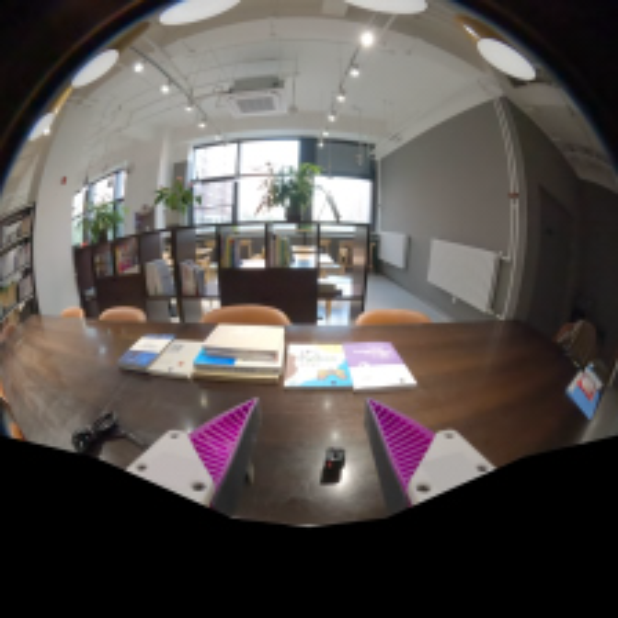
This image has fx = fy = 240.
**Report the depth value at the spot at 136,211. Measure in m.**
4.84 m

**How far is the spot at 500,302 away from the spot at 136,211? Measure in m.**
7.81 m

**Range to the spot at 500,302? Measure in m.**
2.08 m

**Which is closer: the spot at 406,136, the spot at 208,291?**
The spot at 208,291

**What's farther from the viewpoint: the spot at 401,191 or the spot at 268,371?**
The spot at 401,191

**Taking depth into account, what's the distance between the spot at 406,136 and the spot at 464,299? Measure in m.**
3.58 m

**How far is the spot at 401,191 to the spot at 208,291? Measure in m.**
4.44 m

